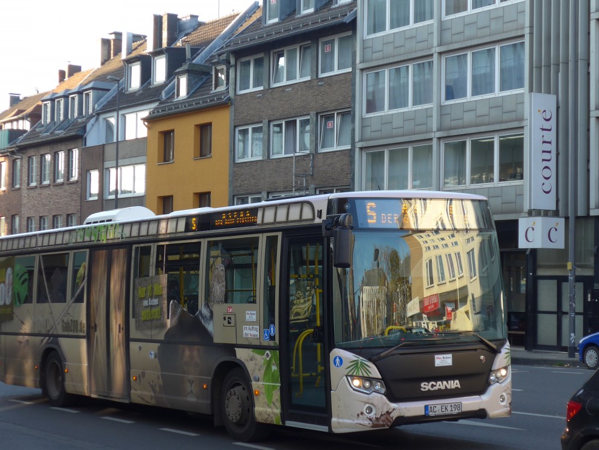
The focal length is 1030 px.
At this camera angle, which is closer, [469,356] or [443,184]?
[469,356]

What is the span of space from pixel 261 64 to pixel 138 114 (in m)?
11.0

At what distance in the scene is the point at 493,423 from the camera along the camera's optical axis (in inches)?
543

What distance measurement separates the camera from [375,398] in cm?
1050

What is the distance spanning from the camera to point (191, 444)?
41.0ft

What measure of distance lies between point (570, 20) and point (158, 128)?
2403 centimetres

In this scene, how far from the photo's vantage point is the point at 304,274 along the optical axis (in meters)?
11.4

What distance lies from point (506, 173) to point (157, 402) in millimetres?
21103

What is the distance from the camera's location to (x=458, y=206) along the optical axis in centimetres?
1148

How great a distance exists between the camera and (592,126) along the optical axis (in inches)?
1195

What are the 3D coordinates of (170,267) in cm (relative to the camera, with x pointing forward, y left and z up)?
(1402, 175, -58)

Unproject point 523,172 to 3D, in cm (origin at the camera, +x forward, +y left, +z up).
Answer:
(3228, -699, 164)

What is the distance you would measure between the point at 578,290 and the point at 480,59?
27.1ft

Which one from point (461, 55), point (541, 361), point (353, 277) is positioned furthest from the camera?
point (461, 55)

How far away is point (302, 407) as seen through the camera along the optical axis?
36.9 ft

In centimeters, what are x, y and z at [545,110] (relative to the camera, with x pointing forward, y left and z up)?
(3066, -729, 338)

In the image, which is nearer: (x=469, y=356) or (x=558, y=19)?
(x=469, y=356)

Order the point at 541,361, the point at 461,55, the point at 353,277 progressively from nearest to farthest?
the point at 353,277
the point at 541,361
the point at 461,55

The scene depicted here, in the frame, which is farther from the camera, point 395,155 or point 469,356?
point 395,155

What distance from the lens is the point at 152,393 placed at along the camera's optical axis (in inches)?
560

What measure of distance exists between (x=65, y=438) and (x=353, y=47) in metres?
27.7

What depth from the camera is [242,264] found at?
491 inches

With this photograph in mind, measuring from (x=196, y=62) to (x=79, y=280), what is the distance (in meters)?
35.5
